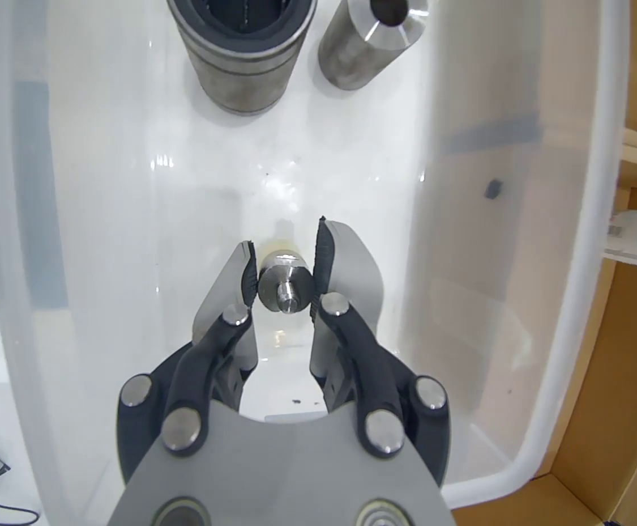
Give me the depth of the steel cylinder seen at (372, 22). I need it in centimetres. Digits only.
11

depth of the surface at (109, 497)
I need it in centimetres. Digits only.
10

I'd like the distance from the camera to the surface at (205, 225). I need it in centimetres. Digits only.
16

How much distance separates the camera from the surface at (474, 237)? I need it in centimetres. Digits only.
15

